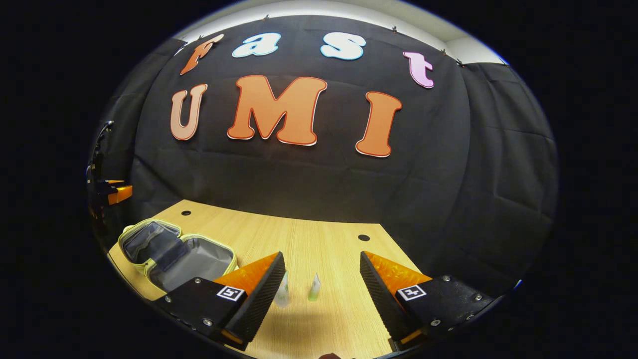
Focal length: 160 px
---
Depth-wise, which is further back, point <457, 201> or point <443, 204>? Point <443, 204>.
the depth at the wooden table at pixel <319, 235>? 604 mm.
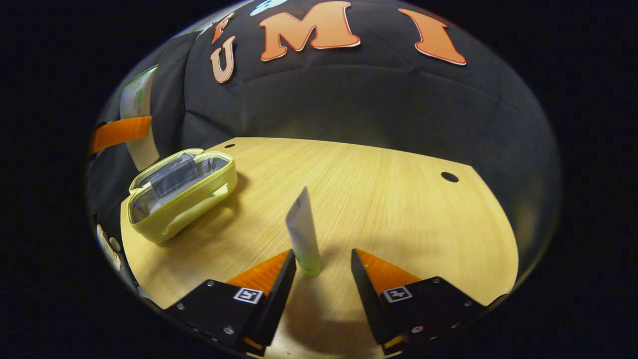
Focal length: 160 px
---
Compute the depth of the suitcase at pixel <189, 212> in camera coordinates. 194 mm.
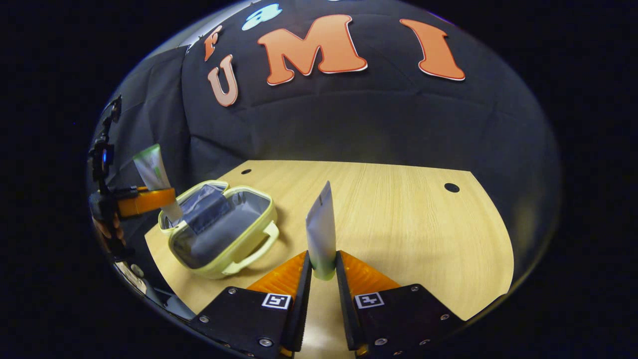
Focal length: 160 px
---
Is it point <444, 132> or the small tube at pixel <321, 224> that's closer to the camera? The small tube at pixel <321, 224>.
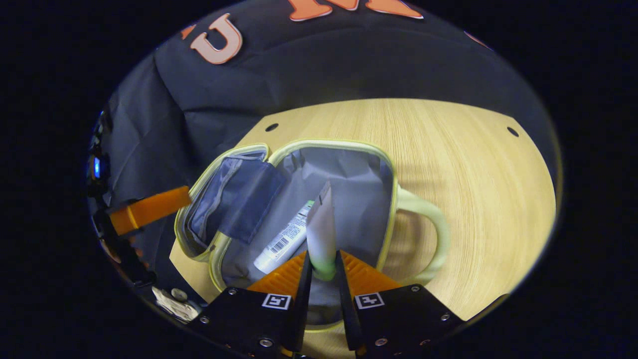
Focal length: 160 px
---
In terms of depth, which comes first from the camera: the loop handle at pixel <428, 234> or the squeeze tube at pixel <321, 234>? The squeeze tube.
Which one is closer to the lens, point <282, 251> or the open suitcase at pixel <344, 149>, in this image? Point <282, 251>.
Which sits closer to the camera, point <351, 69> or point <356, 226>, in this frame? Point <356, 226>.
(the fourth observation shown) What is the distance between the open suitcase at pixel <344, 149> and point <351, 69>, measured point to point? 327 mm.
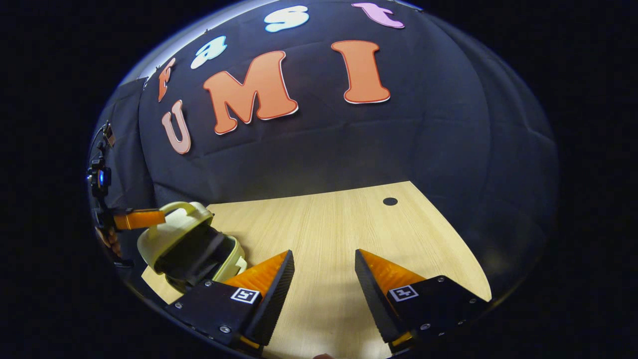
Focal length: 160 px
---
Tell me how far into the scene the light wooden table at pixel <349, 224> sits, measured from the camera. 463 mm.
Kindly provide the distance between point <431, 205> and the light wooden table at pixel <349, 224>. 294 mm.
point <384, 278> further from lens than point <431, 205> No.
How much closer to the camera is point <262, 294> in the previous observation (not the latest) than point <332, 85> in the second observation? 328 mm.
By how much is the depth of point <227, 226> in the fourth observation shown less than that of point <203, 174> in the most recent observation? 445 mm.
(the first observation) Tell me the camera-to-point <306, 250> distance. 503 mm.
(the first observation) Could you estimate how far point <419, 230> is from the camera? 752 mm.
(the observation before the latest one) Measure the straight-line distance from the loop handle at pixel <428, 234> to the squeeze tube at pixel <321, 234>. 165 mm.
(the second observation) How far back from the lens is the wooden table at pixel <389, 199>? 275 mm.
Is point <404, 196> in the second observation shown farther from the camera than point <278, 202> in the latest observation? No.
